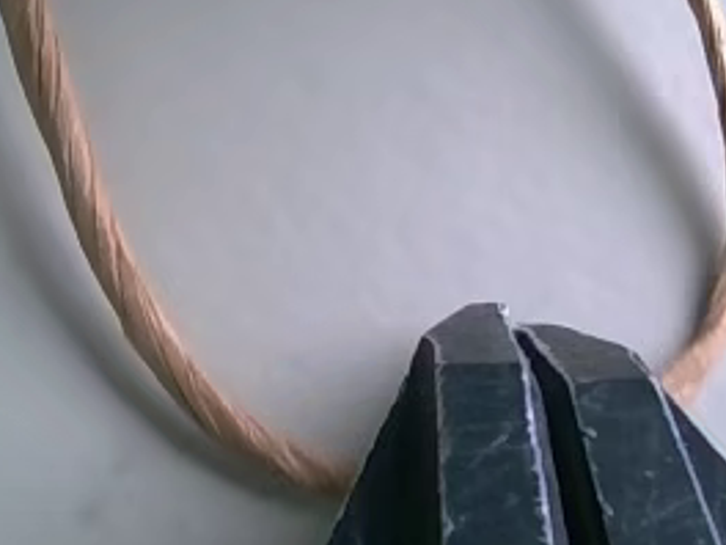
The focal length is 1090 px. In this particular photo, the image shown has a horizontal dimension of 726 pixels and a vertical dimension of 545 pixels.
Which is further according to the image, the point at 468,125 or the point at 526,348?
the point at 468,125

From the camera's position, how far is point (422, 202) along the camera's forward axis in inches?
4.46

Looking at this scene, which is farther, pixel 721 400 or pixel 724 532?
pixel 721 400

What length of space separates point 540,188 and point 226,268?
3.5 centimetres

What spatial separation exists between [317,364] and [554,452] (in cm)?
3.5

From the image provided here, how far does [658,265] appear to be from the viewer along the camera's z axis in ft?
0.376

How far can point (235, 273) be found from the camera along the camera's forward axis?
4.16 inches

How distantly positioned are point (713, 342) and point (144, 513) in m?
0.057

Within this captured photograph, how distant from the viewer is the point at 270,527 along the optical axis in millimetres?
96

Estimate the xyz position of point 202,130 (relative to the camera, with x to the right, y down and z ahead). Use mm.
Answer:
(-16, -14, 111)

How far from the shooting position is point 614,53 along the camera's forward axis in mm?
125

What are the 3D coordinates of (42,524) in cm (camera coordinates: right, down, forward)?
(-2.7, 2.1, 9.4)

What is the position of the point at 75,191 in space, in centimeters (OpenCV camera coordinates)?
(-2.7, -0.8, 10.3)

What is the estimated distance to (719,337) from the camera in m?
0.109

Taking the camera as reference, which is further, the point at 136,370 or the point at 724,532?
the point at 136,370

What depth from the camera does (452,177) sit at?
0.115 meters

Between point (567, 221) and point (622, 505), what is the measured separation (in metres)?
0.053

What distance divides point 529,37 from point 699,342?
41mm

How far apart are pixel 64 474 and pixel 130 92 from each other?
0.128 feet

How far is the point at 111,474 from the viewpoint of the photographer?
0.096 metres

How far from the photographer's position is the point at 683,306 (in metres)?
0.113
